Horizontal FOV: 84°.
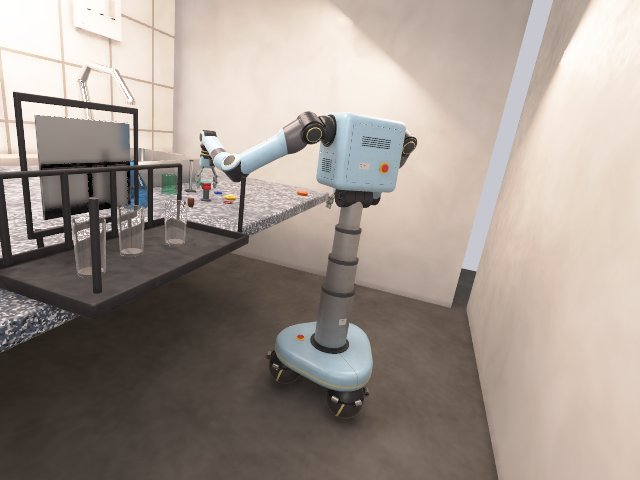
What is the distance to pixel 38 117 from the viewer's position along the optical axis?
2.675 feet

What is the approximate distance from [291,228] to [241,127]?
1.011 metres

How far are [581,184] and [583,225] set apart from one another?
187 mm

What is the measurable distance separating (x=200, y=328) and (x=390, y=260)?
1.644m

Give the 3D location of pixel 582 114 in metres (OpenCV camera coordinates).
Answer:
(1.061, -0.507, 1.441)

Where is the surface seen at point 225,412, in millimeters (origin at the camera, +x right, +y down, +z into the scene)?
(-426, 777, 1605)

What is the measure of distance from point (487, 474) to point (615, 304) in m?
0.979

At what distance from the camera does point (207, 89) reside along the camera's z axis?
3.216 meters

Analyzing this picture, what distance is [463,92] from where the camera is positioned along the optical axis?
8.566ft

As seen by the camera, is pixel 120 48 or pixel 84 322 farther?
pixel 120 48

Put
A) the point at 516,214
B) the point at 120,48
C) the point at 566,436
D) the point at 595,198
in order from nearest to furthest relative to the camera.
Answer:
the point at 566,436 → the point at 595,198 → the point at 516,214 → the point at 120,48

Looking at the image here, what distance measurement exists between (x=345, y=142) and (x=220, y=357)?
4.437 feet

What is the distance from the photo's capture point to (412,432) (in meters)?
1.643

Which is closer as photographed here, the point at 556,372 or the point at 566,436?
the point at 566,436

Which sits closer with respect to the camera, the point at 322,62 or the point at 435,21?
the point at 435,21

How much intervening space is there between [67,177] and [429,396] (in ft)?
6.111

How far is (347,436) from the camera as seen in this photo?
1.570 m

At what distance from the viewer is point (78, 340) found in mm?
1944

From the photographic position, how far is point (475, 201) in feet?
9.052

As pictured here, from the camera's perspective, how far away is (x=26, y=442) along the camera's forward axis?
1.338 m

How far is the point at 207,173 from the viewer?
2.611m

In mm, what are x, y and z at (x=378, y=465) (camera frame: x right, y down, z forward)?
(238, 918, 1451)

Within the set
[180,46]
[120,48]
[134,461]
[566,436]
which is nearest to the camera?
[566,436]
